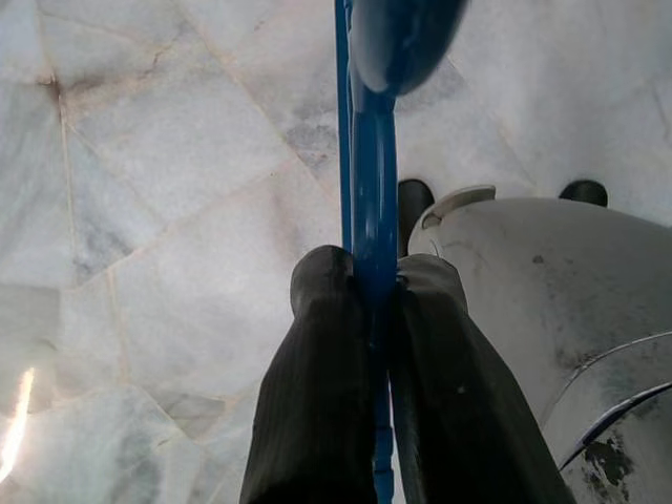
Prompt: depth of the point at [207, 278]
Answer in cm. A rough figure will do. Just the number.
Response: 67

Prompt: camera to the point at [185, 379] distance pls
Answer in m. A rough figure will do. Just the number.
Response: 0.72

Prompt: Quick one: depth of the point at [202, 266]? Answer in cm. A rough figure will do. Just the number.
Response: 67

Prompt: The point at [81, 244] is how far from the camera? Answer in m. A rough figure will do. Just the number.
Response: 0.68

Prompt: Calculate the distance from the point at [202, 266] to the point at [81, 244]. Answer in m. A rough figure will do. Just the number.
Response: 0.20

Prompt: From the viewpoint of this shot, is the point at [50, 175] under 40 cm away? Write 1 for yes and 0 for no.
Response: 0

